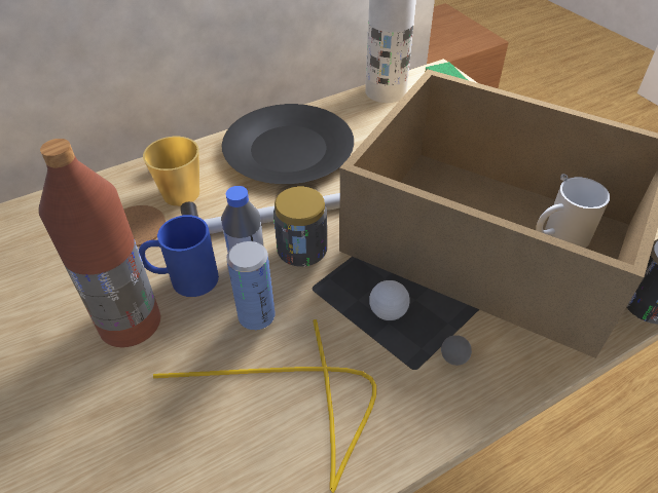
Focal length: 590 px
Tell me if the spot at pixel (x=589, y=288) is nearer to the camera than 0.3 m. no
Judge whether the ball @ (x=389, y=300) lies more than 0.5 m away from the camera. yes
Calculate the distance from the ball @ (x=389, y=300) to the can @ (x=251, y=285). 0.190 m
